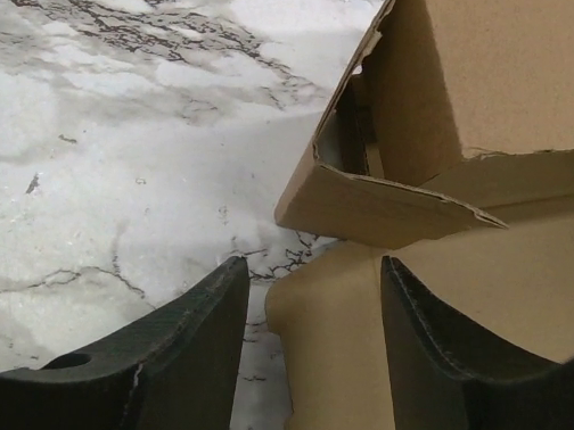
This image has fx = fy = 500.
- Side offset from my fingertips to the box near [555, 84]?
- right by 6.0 cm
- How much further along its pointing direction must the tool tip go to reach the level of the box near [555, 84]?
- 1.6 cm
